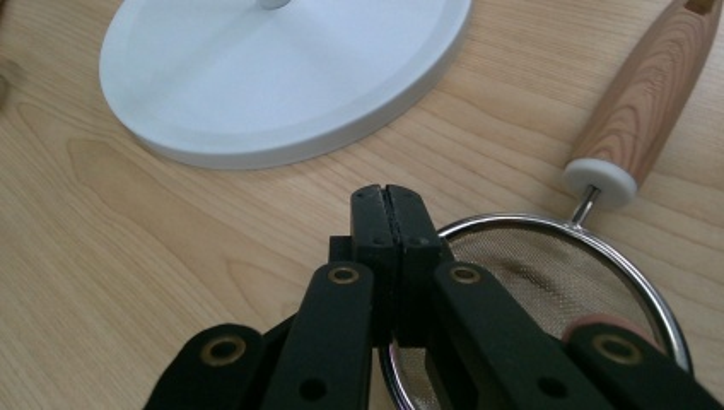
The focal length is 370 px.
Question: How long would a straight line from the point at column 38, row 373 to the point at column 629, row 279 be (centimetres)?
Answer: ~19.9 cm

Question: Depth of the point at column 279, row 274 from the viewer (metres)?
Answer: Depth: 0.140 m.

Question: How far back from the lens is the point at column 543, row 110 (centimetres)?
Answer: I'd say 15.2 cm.

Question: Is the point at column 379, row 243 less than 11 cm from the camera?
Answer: Yes

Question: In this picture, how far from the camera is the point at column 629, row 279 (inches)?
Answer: Around 3.5 in.

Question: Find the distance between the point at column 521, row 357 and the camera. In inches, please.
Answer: I'd estimate 2.1 in.

